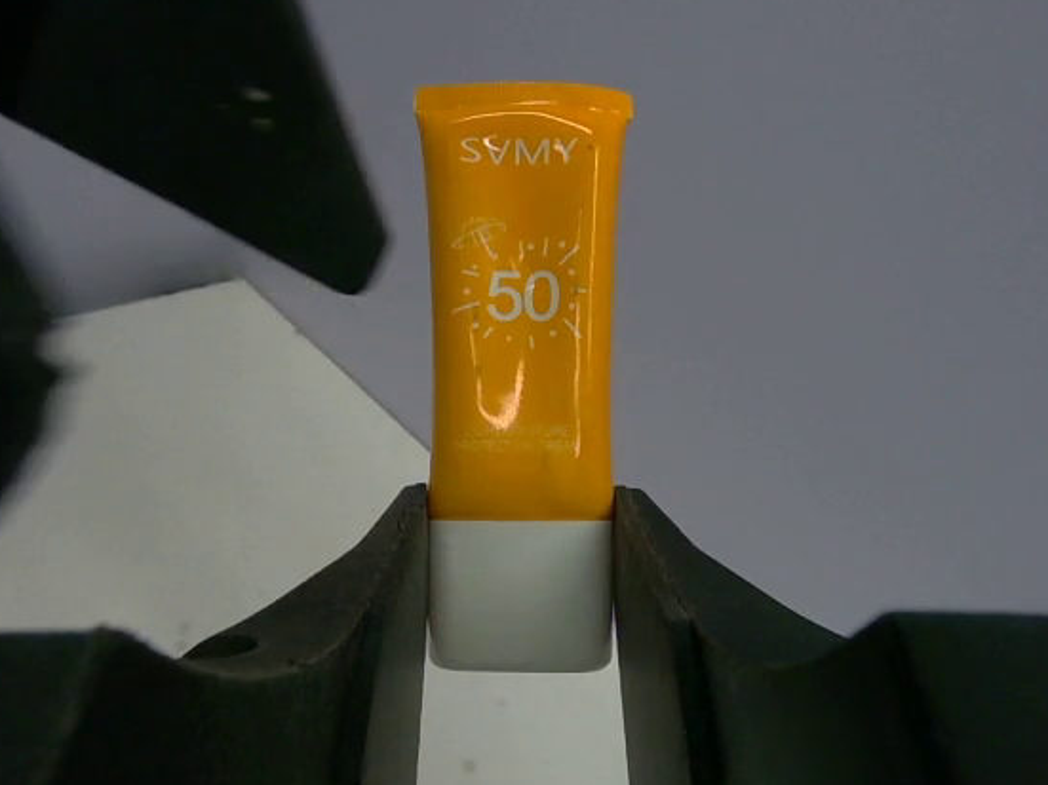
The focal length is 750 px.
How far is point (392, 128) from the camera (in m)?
0.55
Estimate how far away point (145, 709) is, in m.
0.04
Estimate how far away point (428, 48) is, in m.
0.51
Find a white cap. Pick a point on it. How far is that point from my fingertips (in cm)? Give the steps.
Where the fingertips would meet: pixel (518, 507), depth ≈ 14.9 cm
White cap: pixel (522, 588), depth ≈ 12.7 cm
Forward = object depth - fingertip depth = 12.7 - 14.9 = -2.2 cm
Right of the fingertips ≈ 0.1 cm
Down from the fingertips ≈ 1.0 cm
Straight-line distance = √(forward² + right² + down²) = √((-2.2)² + 0.1² + 1.0²) = 2.4 cm
